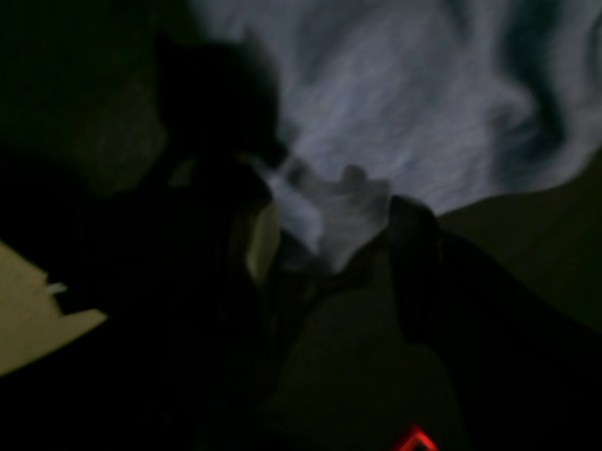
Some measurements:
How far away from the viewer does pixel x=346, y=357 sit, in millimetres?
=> about 208 millimetres
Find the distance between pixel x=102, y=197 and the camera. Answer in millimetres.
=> about 138 millimetres
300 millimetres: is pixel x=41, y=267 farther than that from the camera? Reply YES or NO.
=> NO
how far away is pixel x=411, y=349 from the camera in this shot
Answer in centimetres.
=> about 22.7 centimetres
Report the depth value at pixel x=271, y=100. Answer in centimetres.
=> about 14.9 centimetres
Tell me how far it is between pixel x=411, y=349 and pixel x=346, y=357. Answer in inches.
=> about 2.0 inches
